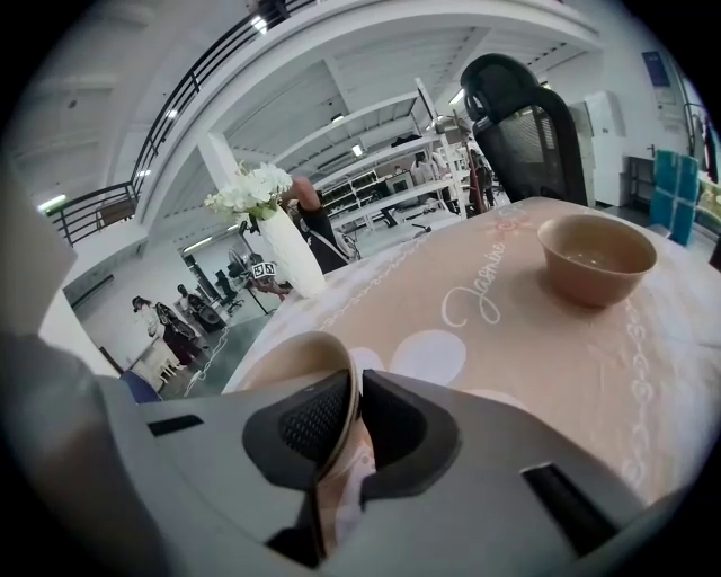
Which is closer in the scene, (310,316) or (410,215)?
(310,316)

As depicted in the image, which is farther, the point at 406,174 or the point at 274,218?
the point at 406,174

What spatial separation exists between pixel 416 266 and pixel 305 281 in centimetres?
21.1

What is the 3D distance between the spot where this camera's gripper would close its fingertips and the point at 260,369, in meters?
0.085

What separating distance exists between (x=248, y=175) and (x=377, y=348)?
30.8 cm

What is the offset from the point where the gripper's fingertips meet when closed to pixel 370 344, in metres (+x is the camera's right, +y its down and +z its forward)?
(0.020, 0.008, 0.067)

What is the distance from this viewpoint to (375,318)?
205 mm

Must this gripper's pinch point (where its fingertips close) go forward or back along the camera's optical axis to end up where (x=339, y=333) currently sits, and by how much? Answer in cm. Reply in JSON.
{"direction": "forward", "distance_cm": 10.5}

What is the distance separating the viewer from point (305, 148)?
1.372 m

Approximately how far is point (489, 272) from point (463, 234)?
0.448 feet

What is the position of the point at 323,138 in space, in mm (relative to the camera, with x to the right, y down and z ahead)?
(-329, -1438, 1319)

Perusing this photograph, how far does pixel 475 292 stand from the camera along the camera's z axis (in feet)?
0.530

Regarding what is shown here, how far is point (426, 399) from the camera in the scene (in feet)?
0.233

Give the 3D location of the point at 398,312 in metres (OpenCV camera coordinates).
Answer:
(0.047, 0.030, 0.195)

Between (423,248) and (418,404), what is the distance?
0.286m

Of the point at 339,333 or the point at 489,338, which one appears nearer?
the point at 489,338

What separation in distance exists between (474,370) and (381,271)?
0.228 meters

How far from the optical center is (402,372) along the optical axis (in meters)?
0.130

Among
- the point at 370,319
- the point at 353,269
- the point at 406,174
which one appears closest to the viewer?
the point at 370,319

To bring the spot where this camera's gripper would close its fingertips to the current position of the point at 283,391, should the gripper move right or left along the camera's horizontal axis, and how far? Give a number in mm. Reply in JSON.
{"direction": "left", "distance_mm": 32}

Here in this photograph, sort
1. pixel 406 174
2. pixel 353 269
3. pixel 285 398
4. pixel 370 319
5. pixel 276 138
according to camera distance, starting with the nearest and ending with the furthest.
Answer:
pixel 285 398 → pixel 370 319 → pixel 353 269 → pixel 406 174 → pixel 276 138

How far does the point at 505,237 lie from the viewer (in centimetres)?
21.3

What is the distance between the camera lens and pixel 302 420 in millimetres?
69

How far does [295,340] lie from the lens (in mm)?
131

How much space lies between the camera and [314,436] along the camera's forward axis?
0.070 m

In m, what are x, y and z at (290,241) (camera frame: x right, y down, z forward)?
(-0.127, -0.085, 0.301)

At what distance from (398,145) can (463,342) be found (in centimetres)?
164.2
